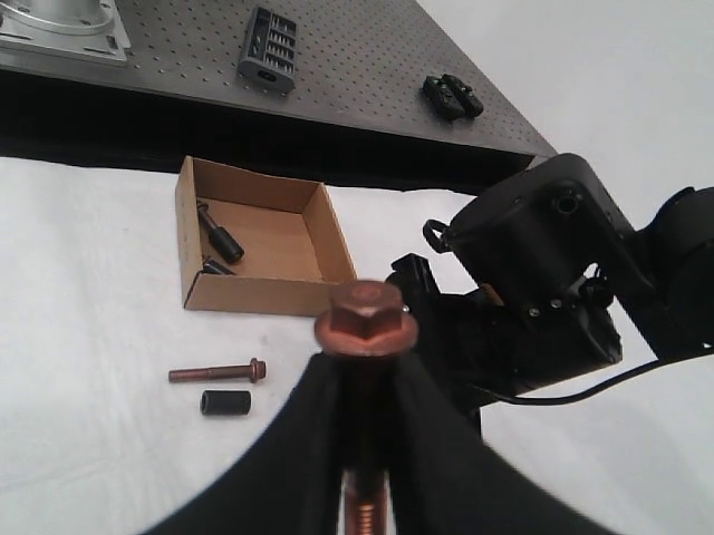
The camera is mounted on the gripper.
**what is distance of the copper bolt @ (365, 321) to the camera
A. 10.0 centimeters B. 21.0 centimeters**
A

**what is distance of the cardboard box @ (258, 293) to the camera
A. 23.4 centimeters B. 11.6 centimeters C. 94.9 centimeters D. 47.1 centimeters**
D

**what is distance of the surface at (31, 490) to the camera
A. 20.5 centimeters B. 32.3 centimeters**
B

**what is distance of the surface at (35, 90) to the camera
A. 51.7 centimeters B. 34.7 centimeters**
A

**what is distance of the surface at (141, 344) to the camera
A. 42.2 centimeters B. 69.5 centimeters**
A

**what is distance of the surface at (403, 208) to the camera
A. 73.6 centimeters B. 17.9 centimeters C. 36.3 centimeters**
A

